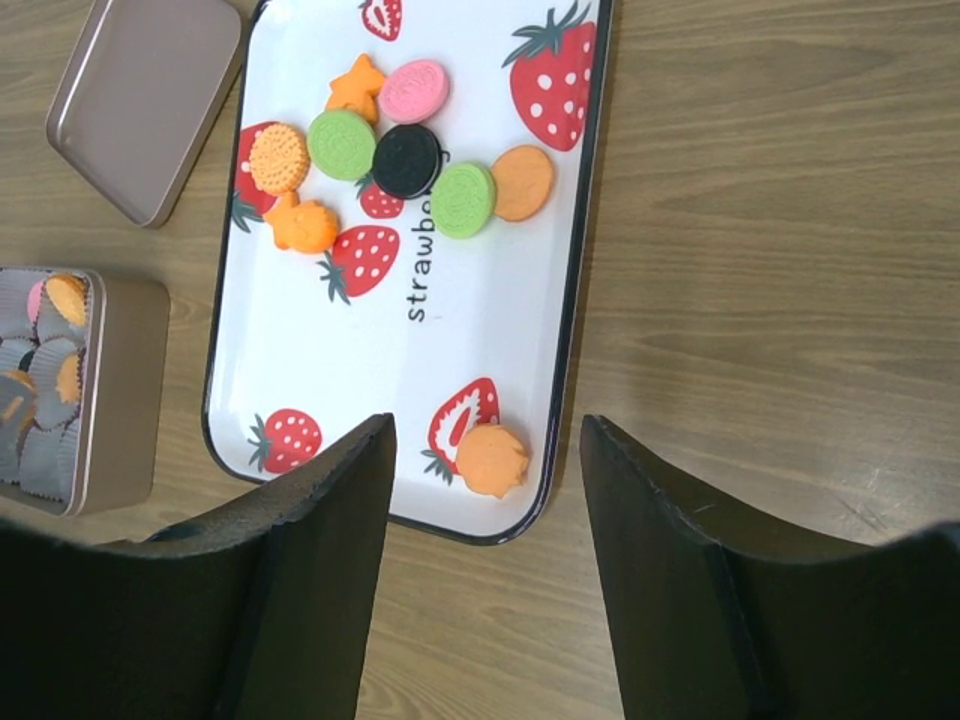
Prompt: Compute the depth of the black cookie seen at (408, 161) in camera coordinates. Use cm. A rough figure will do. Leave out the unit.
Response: 36

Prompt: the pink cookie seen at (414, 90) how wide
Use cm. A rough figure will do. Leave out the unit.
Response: 4

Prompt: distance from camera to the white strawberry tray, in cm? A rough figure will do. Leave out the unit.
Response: 36

